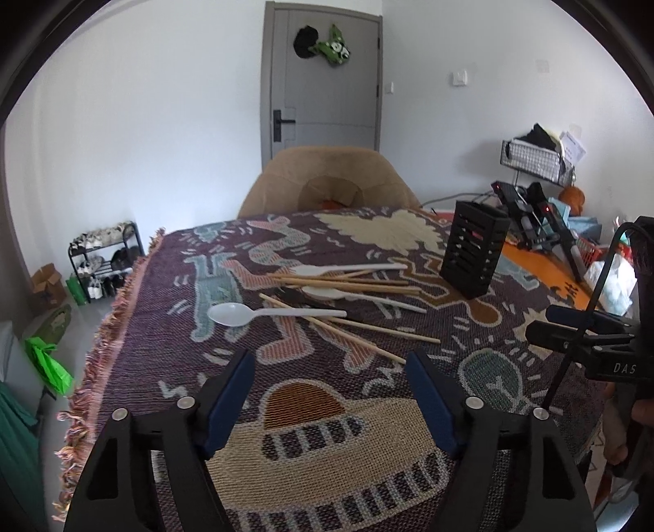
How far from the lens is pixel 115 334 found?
227 mm

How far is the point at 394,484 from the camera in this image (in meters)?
0.13

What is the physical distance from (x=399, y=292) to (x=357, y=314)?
0.07 metres

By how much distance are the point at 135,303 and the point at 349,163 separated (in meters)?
0.72

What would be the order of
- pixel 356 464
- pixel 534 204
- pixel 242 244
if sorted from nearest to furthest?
pixel 356 464 → pixel 242 244 → pixel 534 204

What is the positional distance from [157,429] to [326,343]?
20.0cm

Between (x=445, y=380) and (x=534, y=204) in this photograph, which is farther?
(x=534, y=204)

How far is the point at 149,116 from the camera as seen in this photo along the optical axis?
1062 mm

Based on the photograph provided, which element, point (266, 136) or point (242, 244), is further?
point (266, 136)

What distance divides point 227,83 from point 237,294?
1645mm

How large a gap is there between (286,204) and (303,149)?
8.31 inches

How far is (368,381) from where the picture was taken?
0.21m

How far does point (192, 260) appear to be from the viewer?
1.284ft

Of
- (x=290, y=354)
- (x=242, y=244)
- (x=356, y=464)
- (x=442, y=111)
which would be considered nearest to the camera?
(x=356, y=464)

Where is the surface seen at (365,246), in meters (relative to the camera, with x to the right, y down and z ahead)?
(0.064, -0.068, 0.442)

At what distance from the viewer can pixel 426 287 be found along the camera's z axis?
0.34 meters

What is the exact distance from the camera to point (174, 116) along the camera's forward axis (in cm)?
114.1

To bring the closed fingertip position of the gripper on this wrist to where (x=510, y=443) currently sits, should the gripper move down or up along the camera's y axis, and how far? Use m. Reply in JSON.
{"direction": "down", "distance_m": 0.018}

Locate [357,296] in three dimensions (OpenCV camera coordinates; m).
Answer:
(0.034, 0.014, 0.304)

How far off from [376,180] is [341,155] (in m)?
0.15

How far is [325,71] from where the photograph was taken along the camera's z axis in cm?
127.7

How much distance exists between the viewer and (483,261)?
284 millimetres

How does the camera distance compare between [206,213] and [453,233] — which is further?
[206,213]

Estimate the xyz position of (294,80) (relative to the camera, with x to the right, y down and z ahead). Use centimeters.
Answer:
(-23.1, -136.7, 126.2)

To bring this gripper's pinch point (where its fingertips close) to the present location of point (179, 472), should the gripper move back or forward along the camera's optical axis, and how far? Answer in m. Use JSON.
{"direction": "back", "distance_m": 0.089}

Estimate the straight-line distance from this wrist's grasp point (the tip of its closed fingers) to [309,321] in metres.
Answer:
0.15

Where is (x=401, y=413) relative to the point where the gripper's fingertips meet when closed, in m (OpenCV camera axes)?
(0.060, 0.072, 0.053)
